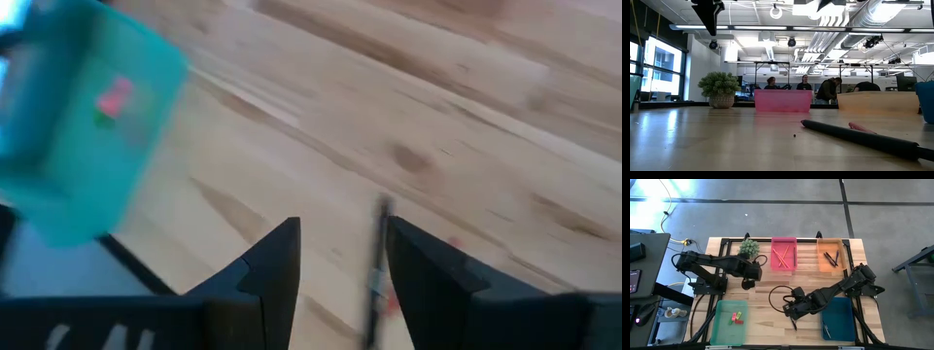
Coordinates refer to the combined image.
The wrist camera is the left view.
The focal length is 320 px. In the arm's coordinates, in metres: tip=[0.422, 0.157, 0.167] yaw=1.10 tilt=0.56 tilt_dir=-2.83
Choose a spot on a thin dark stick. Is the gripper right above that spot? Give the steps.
Thin dark stick: at (374, 268)
Where the gripper would land: (410, 203)
Error right in the image ≈ -0.031 m
Error up in the image ≈ -0.056 m
Image right, in the arm's axes = (cos(yaw), sin(yaw)) = (cos(1.10), sin(1.10)) = (0.454, 0.891)
Image up, in the arm's axes = (-sin(yaw), cos(yaw)) = (-0.891, 0.454)
Move = error right × image right + error up × image up = -0.031 × (0.454, 0.891) + (-0.056) × (-0.891, 0.454) = (0.036, -0.053) m
Target = tip + move = (0.422, 0.157) + (0.036, -0.053) = (0.458, 0.104) m
Distance to move = √(0.036² + (-0.053)²) = 0.064 m
Lined up (within 0.02 m)? 0.064 ≥ 0.02, so no
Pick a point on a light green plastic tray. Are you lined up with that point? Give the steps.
Light green plastic tray: at (82, 136)
Where the gripper would land: (410, 203)
Error right in the image ≈ -0.412 m
Error up in the image ≈ 0.078 m
Image right, in the arm's axes = (cos(yaw), sin(yaw)) = (cos(1.10), sin(1.10)) = (0.454, 0.891)
Image up, in the arm's axes = (-sin(yaw), cos(yaw)) = (-0.891, 0.454)
Move = error right × image right + error up × image up = -0.412 × (0.454, 0.891) + 0.078 × (-0.891, 0.454) = (-0.257, -0.332) m
Target = tip + move = (0.422, 0.157) + (-0.257, -0.332) = (0.165, -0.175) m
Distance to move = √((-0.257)² + (-0.332)²) = 0.420 m
Lined up (within 0.02 m)? 0.420 ≥ 0.02, so no
